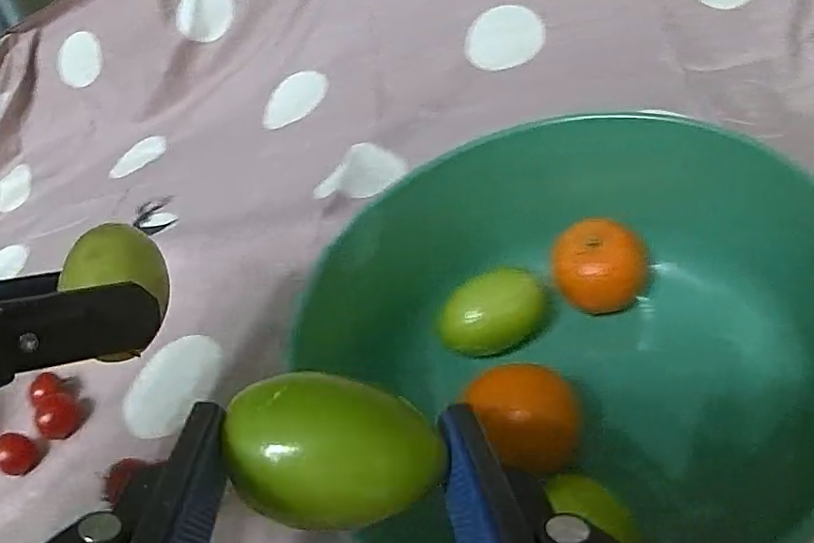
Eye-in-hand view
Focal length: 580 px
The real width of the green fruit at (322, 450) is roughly 2.9 cm.
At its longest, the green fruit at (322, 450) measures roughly 4.2 cm.
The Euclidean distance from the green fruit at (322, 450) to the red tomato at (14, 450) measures 28.9 cm.
